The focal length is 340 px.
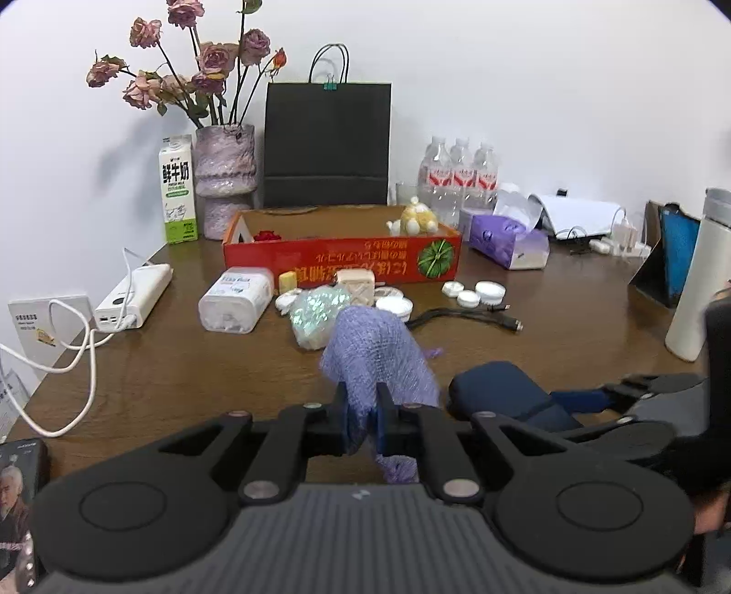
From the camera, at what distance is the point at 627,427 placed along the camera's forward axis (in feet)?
0.419

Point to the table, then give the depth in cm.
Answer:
(160,366), 28.2 cm

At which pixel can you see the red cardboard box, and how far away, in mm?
(347, 265), 435 mm

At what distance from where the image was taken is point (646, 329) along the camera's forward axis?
0.378m

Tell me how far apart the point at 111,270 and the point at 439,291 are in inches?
32.25

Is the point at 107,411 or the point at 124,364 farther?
the point at 124,364

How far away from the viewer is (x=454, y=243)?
0.458 m

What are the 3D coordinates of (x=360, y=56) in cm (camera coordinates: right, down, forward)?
(-0.6, -55.3, 61.5)

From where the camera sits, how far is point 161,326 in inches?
13.58

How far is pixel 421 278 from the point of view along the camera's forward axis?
1.546 ft

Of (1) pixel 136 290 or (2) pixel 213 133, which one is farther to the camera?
(2) pixel 213 133

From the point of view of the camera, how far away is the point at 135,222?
27.16 inches

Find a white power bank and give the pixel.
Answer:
[135,295]

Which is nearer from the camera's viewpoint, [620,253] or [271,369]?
[271,369]

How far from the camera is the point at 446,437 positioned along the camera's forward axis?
8.0 cm

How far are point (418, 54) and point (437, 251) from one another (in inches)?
21.02

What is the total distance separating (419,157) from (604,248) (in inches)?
20.92

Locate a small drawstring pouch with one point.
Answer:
[377, 357]

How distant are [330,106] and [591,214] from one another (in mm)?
731

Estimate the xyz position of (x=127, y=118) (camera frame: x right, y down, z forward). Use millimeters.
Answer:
(-557, -442, 573)

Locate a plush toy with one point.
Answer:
(418, 217)

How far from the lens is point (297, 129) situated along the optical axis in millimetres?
588
